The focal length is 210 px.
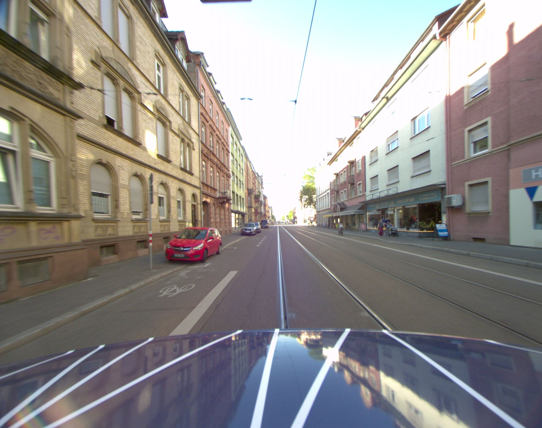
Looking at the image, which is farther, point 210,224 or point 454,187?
point 210,224

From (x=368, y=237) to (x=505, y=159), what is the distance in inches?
426

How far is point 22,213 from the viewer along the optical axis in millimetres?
4877

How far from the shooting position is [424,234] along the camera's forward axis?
16.2 m

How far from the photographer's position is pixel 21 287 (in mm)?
4655

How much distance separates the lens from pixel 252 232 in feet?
86.2

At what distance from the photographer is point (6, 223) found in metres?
4.44

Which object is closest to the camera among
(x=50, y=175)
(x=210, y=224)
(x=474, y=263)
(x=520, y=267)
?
(x=50, y=175)

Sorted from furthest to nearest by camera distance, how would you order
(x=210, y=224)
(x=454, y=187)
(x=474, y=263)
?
(x=210, y=224), (x=454, y=187), (x=474, y=263)

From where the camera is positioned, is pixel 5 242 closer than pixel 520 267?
Yes

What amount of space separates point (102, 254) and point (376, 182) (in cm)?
2496

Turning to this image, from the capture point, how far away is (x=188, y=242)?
890 centimetres

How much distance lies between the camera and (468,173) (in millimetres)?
12167

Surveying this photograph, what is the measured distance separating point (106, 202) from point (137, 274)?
3.68 meters

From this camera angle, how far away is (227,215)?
2740cm

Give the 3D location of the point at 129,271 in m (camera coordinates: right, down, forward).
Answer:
(-5.17, 2.10, 7.75)

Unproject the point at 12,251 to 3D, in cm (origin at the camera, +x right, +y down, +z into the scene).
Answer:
(-550, 82, 462)

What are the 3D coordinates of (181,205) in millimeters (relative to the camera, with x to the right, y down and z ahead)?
(-6411, -607, 15379)

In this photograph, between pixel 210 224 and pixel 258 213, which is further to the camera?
pixel 258 213

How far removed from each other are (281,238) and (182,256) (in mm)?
13954

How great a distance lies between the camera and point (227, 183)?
28233 mm

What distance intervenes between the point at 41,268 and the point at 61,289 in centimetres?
68

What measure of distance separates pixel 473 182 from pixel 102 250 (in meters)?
18.9
